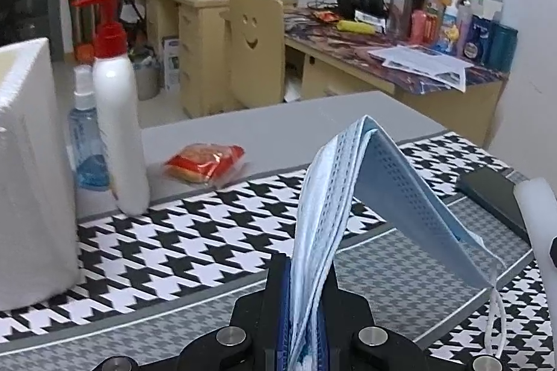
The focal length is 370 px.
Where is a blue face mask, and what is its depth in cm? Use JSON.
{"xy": [325, 206], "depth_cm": 10.8}
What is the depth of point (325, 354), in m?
0.076
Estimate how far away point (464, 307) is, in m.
0.267
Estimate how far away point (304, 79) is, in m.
1.048
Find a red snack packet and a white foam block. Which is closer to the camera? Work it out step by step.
Red snack packet: at (201, 162), depth ≈ 37.3 cm
White foam block: at (536, 198), depth ≈ 17.3 cm
Compare the depths: 17.3 < 37.3
Closer: white foam block
